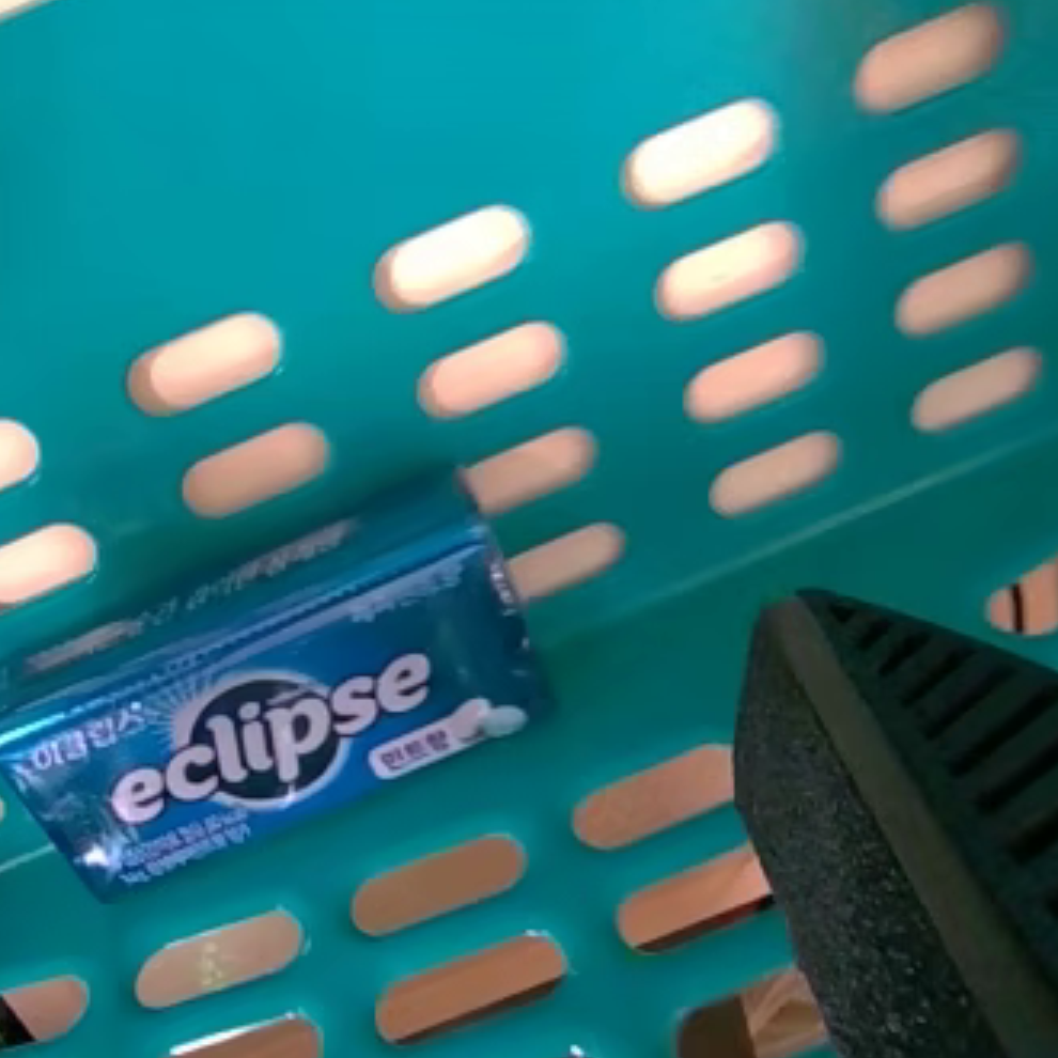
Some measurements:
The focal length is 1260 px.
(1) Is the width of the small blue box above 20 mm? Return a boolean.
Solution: True
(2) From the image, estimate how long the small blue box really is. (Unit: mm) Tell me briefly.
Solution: around 76 mm
